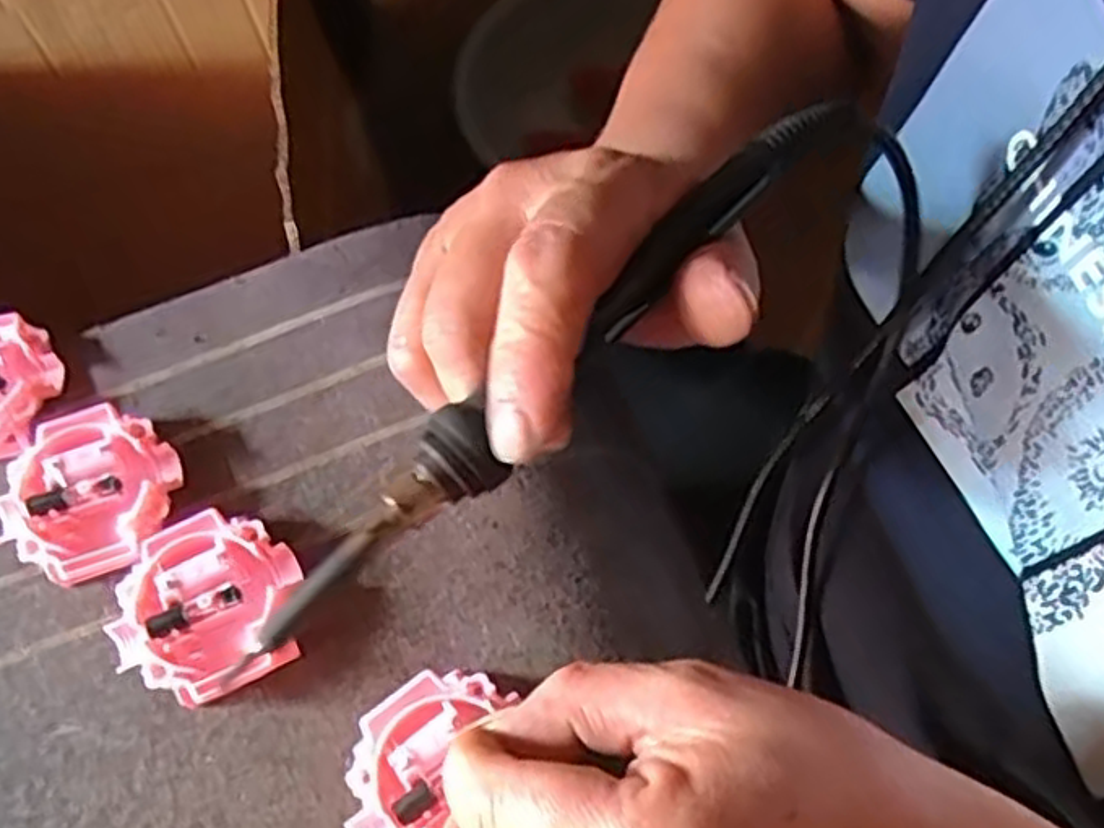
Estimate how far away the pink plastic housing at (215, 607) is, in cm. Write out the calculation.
Opposite edges: (203, 510), (203, 706)
True span ≈ 5.8 cm
Apparent span = 706 - 510 = 196 px
Focal length ≈ 950 px
Depth = focal length × true span / apparent span = 950 × 5.8 / 196 = 28.1 cm
